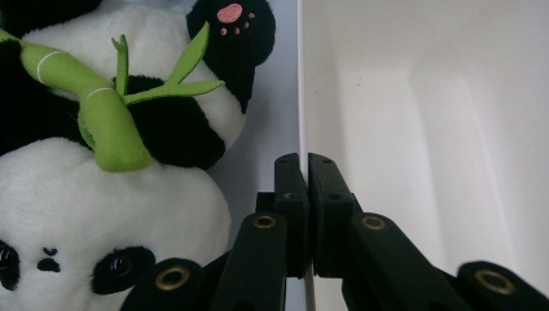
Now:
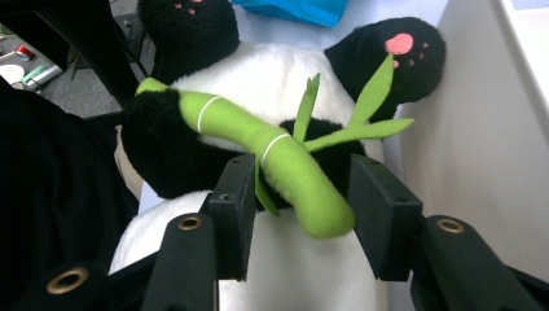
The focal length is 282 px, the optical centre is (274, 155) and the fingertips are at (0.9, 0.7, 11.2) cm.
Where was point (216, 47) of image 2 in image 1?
[74, 3]
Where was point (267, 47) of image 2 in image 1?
[124, 7]
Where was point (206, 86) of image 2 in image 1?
[59, 40]
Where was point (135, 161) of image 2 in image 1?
out of view
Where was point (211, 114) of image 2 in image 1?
[48, 67]
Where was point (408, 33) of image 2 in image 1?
[239, 3]
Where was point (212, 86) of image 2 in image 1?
[65, 41]
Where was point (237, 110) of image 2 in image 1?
[74, 65]
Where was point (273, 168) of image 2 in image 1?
[85, 115]
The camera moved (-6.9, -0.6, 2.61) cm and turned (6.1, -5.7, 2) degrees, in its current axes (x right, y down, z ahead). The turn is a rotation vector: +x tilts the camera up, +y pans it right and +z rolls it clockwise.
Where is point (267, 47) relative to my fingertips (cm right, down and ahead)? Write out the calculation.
Match in image 1: (124, 7)
Lens distortion: small
Corrected for the turn = (124, 7) rotated by (-6.1, 5.7, -2) degrees = (160, 53)
Disparity in x = 160 - 267 = -107 px
Pixels from centre = 160 - 274 = -114 px
Depth = (focal length · move right - pixels from centre · move ahead) / disparity = (282 · (-6.9) - (-114) · 2.61) / (-107) = (-1945.8 - (-297.54)) / (-107) = -1648.26 / (-107) = 15.4 cm
Right of the camera = (x - centre x) · depth / focal length = (267 - 274) · 15.4 / 282 = -0.4 cm
Down from the camera = (y - centre y) · depth / focal length = (47 - 155) · 15.4 / 282 = -5.9 cm
From the fingertips = (right, down, depth) - fingertips = (-0.4, -5.9, 15.4) - (0.9, 0.7, 11.2) = (-1.3, -6.6, 4.2) cm
Between the fingers? no
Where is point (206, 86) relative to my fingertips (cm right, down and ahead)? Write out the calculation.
Match in image 1: (59, 40)
Lens distortion: small
Corrected for the turn = (59, 40) rotated by (-6.1, 5.7, -2) degrees = (104, 86)
Disparity in x = 104 - 206 = -102 px
Pixels from centre = 104 - 274 = -170 px
Depth = (focal length · move right - pixels from centre · move ahead) / disparity = (282 · (-6.9) - (-170) · 2.61) / (-102) = (-1945.8 - (-443.7)) / (-102) = -1502.1 / (-102) = 14.7 cm
Right of the camera = (x - centre x) · depth / focal length = (206 - 274) · 14.7 / 282 = -3.5 cm
Down from the camera = (y - centre y) · depth / focal length = (86 - 155) · 14.7 / 282 = -3.6 cm
From the fingertips = (right, down, depth) - fingertips = (-3.5, -3.6, 14.7) - (0.9, 0.7, 11.2) = (-4.4, -4.3, 3.5) cm
Between the fingers? no
